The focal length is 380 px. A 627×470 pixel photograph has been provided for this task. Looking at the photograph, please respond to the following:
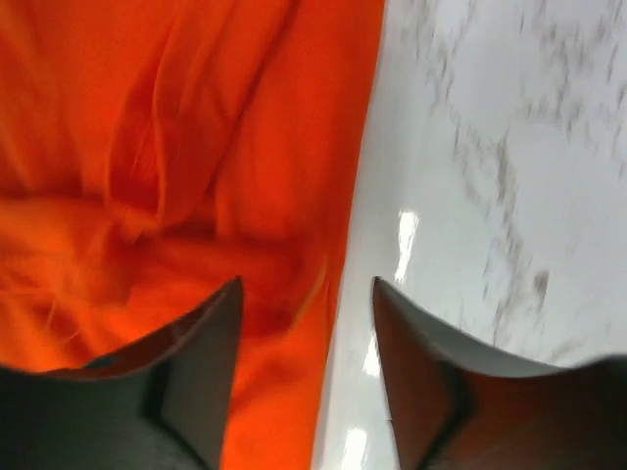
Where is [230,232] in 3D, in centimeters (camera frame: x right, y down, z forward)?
(-3.8, -0.2, 18.0)

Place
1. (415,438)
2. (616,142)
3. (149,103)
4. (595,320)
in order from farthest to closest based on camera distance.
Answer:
(595,320)
(616,142)
(149,103)
(415,438)

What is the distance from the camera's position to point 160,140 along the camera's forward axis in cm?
14.6

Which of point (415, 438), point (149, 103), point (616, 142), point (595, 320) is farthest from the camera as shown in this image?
point (595, 320)

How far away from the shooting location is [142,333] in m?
0.191

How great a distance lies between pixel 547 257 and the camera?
184 millimetres

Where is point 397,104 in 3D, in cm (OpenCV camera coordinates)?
(3.9, -6.0, 17.3)

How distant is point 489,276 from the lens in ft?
0.623

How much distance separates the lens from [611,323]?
0.190 m

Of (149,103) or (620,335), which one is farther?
(620,335)

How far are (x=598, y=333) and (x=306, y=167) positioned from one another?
0.169 metres

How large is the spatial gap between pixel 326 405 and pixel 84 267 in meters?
0.146

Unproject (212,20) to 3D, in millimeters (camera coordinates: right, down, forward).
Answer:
(-38, -83, 146)

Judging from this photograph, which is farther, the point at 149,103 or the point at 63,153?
the point at 63,153

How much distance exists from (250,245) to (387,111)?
0.289 feet

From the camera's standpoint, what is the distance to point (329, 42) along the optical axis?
158mm

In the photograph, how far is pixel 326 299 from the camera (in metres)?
0.189

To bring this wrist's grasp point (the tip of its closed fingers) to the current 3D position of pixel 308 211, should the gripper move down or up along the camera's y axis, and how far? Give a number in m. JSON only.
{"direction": "up", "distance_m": 0.032}

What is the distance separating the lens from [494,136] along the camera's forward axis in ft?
0.566

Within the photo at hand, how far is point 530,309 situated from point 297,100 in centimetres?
15.4

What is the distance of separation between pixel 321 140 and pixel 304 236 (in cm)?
4.4

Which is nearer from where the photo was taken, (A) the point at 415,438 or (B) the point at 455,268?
(A) the point at 415,438

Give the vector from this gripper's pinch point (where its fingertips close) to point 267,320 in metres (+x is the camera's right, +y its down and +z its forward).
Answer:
(-0.018, 0.018, 0.024)

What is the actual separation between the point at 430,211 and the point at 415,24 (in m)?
0.082

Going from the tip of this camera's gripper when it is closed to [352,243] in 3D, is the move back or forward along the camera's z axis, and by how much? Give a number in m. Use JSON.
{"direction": "forward", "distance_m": 0.042}

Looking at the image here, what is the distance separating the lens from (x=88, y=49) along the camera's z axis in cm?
16.1

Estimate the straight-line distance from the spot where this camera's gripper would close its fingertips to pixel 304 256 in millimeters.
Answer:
30
